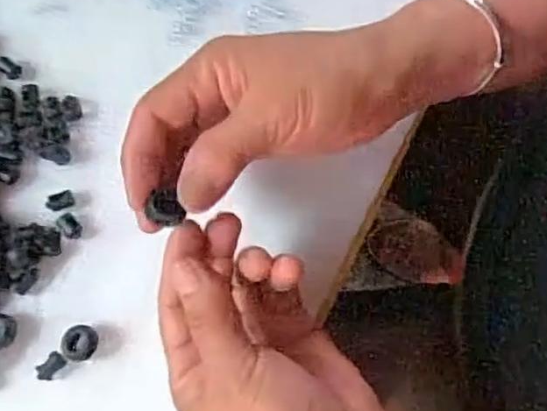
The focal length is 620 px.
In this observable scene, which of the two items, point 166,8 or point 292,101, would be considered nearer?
point 292,101

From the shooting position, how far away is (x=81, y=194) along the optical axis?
35.5 centimetres

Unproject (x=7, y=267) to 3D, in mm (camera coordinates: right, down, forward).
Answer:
(-142, 33, 343)

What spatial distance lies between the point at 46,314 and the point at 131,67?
5.84 inches

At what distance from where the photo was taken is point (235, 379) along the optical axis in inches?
10.10

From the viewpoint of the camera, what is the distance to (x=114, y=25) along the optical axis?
14.92 inches

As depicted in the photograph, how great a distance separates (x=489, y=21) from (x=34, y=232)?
10.27 inches

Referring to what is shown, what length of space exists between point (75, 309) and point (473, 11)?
0.254m

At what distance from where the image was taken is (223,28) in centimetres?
37.7

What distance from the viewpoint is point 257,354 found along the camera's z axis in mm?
264

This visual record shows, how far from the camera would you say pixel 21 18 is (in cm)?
38.5

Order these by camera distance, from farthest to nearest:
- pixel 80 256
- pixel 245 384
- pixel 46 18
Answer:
1. pixel 46 18
2. pixel 80 256
3. pixel 245 384

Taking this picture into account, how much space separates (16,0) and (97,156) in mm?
118

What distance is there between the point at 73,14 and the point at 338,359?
10.24 inches

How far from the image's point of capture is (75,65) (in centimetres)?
37.4

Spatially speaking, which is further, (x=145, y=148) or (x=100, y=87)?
(x=100, y=87)

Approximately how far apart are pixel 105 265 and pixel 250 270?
10.6 cm

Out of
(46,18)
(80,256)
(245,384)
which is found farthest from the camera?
(46,18)

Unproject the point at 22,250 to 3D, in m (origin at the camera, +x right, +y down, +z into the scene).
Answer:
(-0.135, 0.024, 0.345)

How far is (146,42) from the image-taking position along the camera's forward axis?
0.376 m

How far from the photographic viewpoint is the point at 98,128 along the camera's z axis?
1.200 feet

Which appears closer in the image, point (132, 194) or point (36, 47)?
point (132, 194)

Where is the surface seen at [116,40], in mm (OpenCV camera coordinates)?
(-95, -100, 376)
